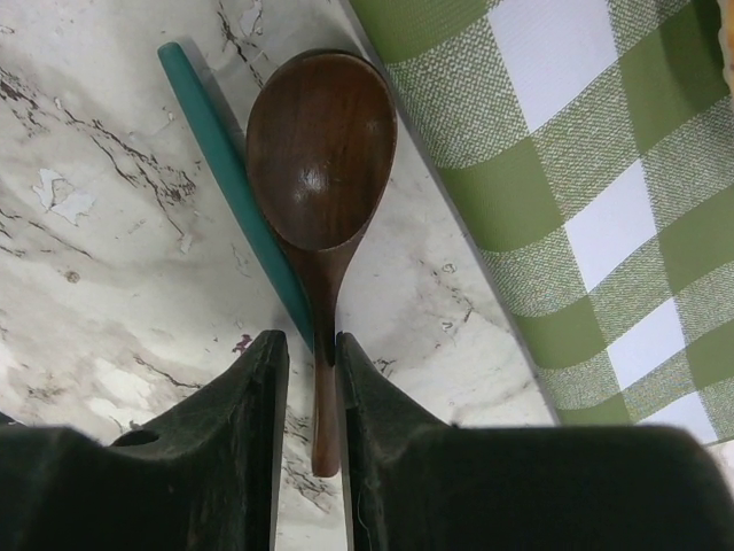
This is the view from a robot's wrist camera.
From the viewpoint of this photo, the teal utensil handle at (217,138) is 0.109 m away.
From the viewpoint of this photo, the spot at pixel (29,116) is 0.105 m away.
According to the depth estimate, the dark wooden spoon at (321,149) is 0.100 m from the camera.
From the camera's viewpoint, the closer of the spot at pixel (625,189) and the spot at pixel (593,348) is the spot at pixel (625,189).
